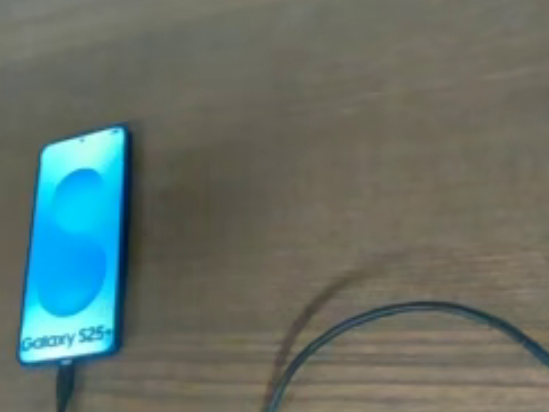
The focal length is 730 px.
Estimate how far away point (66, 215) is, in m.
0.499
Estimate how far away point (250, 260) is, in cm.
44.2
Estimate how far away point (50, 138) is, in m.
0.549
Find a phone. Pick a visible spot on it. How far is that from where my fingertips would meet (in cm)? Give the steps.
Where the fingertips would meet: pixel (268, 401), depth ≈ 9.5 cm
Phone: pixel (84, 167), depth ≈ 51.0 cm
Ahead = object depth - fingertip depth = 51.0 - 9.5 = 41.5 cm
Right of the fingertips ≈ -12.9 cm
Down from the fingertips ≈ -1.0 cm
Straight-line distance = sqrt(ahead^2 + right^2 + down^2) = sqrt(41.5^2 + (-12.9)^2 + (-1.0)^2) = 43.5 cm
